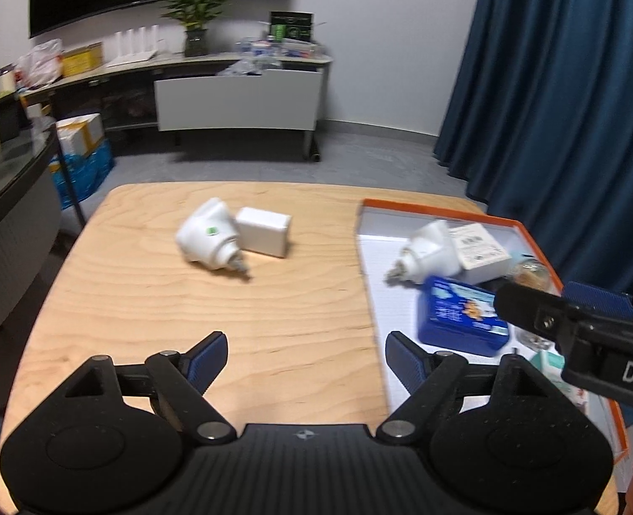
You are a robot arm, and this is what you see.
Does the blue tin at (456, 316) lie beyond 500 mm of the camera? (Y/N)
N
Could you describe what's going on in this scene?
A black two-fingered gripper is held over a light wooden table with a few small items on it, some of them in an orange-rimmed tray. Behind the table are a cluttered grey and white cabinet and a dark curtain.
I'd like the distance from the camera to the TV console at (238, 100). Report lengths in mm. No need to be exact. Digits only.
1004
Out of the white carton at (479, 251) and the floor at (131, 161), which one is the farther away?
floor
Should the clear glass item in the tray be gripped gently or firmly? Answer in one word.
Gently
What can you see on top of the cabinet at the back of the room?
A potted plant, a white router with antennas, a yellow box, plastic bags and assorted clutter
